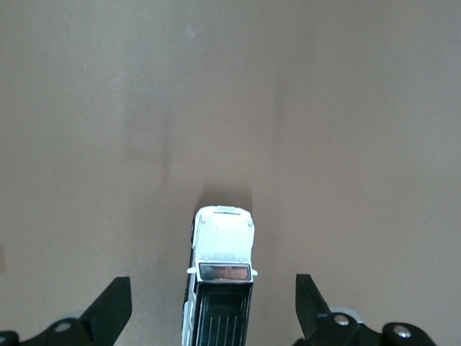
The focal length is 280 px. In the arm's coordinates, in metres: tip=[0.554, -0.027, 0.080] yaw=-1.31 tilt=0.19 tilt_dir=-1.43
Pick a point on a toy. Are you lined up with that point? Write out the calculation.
Toy: at (222, 281)
Spot straight below the gripper: (206, 247)
Offset right in the picture ≈ 0.011 m
Offset up in the picture ≈ -0.022 m
Picture right, in the arm's axes = (cos(yaw), sin(yaw)) = (cos(-1.31), sin(-1.31)) = (0.258, -0.966)
Picture up, in the arm's axes = (-sin(yaw), cos(yaw)) = (0.966, 0.258)
Move = offset right * picture right + offset up * picture up = 0.011 * (0.258, -0.966) + (-0.022) * (0.966, 0.258) = (-0.018, -0.016) m
New position = tip + move = (0.554, -0.027) + (-0.018, -0.016) = (0.536, -0.043) m
Distance to move = sqrt((-0.018)^2 + (-0.016)^2) = 0.024 m
Lined up (within 0.02 m)? 0.024 >= 0.02, so no
